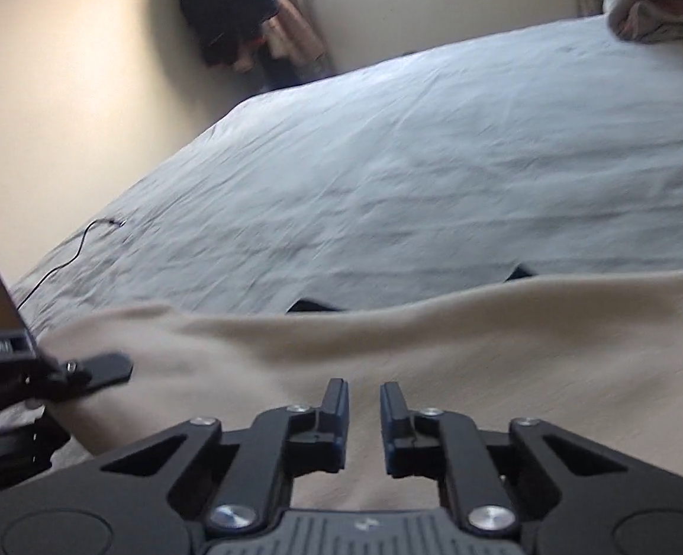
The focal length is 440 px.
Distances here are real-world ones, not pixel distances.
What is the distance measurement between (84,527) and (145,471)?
2.5 centimetres

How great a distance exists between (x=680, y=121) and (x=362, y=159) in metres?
0.38

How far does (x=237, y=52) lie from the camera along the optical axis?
86.87 inches

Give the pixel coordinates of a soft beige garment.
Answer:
[479, 359]

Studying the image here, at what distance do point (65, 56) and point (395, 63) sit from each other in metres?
1.57

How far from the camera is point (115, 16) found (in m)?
1.80

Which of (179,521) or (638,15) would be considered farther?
(638,15)

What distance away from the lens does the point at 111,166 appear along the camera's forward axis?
73.05 inches

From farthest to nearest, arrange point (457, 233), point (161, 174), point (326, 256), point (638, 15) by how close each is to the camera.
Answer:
point (161, 174) > point (638, 15) > point (326, 256) > point (457, 233)

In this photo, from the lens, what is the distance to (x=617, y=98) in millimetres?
417

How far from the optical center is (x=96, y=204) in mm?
1784

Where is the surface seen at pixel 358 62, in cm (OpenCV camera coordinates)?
(9.2, -127.1, 238.0)

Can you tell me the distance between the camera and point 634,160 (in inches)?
11.73

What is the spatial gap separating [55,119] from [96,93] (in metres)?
0.27

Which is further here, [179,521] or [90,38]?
[90,38]

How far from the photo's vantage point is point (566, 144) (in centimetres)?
37.0

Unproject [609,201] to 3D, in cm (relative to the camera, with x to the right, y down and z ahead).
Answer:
(19.2, -5.5, 27.0)

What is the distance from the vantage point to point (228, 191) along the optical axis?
0.68m
